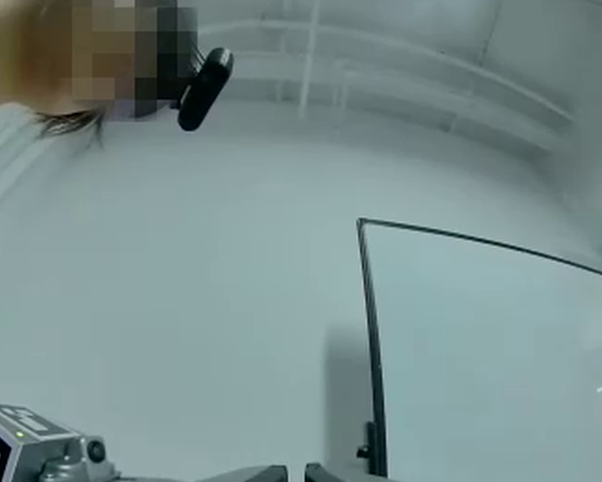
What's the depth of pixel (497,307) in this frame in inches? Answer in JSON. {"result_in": 26.3}
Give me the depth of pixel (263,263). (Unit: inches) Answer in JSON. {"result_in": 42.1}
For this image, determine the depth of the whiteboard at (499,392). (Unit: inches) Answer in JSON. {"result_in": 19.7}
